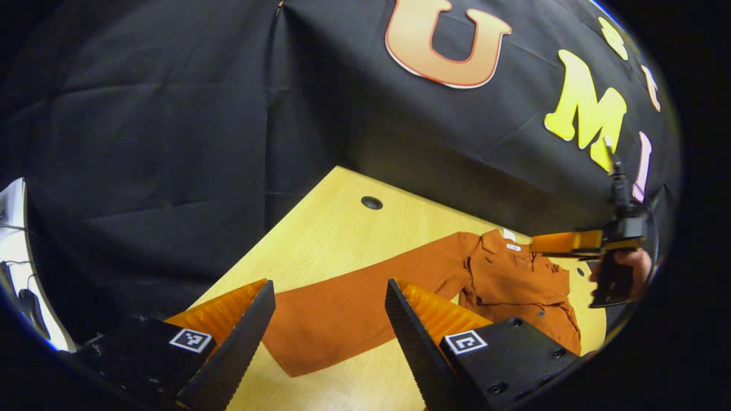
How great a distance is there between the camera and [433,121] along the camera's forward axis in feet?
1.692

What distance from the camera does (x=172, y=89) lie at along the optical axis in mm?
319

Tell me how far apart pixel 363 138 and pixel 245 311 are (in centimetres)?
56.8

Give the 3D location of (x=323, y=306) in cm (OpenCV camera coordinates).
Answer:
(-4.8, 14.5, 27.0)

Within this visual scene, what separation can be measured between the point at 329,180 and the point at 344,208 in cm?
12.9

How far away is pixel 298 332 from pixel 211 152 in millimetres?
489

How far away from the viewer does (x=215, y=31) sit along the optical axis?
300 millimetres

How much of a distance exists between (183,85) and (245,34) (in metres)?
0.199

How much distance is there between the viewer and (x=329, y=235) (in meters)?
0.399

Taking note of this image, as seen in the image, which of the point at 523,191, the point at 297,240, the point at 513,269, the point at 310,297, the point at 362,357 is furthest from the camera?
the point at 523,191

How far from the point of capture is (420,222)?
0.536 metres

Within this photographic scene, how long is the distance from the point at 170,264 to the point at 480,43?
1.061 metres

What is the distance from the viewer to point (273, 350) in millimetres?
194

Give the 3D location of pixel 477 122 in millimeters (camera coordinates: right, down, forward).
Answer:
(276, -217, 491)

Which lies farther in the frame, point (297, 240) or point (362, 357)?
point (297, 240)

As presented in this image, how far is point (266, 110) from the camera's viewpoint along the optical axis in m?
0.511

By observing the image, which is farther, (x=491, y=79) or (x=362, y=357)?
(x=491, y=79)

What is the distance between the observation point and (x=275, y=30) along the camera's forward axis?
1.284 feet

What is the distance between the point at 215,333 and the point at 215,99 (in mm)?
547

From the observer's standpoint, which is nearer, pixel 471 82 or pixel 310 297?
pixel 310 297

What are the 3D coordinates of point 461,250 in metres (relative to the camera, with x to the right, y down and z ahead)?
(0.210, 0.111, 0.475)

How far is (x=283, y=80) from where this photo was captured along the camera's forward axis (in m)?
0.491

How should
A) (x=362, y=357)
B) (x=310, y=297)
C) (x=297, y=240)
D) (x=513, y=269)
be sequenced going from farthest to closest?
(x=513, y=269), (x=297, y=240), (x=310, y=297), (x=362, y=357)
